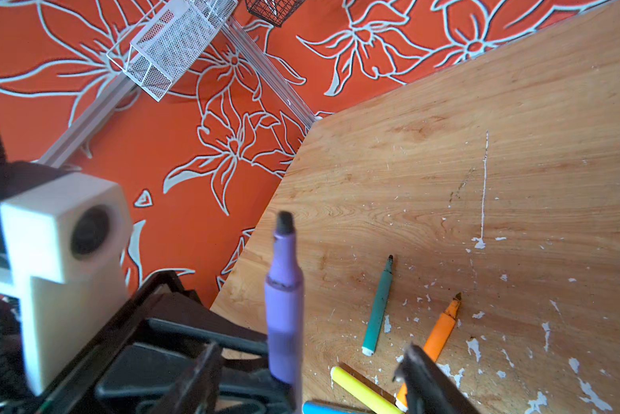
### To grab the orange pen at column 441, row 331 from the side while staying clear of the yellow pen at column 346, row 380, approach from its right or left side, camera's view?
right

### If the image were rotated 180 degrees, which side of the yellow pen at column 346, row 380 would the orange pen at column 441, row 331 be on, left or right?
left

